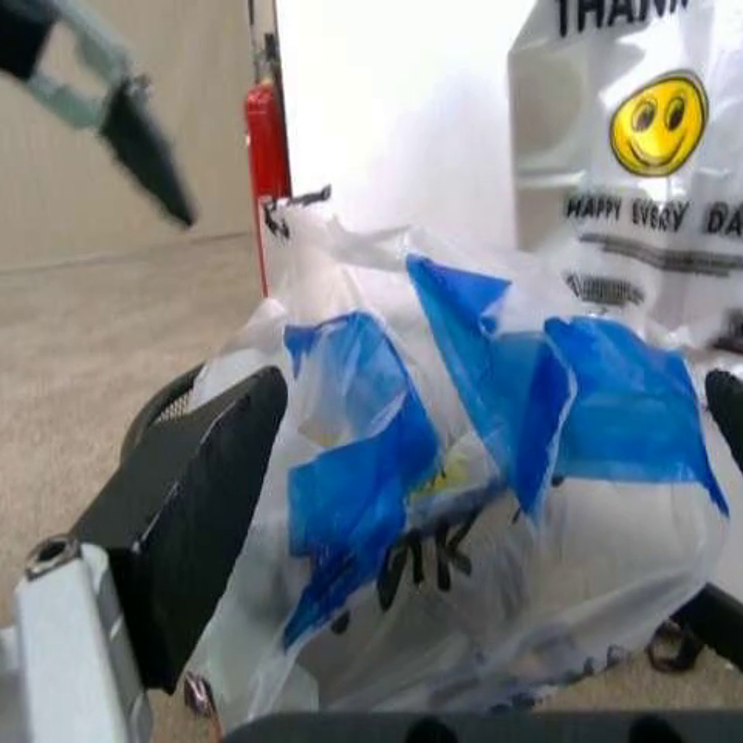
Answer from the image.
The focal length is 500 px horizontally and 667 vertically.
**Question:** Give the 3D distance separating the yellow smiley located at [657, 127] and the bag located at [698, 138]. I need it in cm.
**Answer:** 5.0 centimeters.

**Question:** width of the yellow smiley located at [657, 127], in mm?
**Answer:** 89 millimeters.

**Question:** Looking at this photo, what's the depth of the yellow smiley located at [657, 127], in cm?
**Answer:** 42.2 centimeters.

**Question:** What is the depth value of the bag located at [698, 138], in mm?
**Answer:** 379 millimeters.

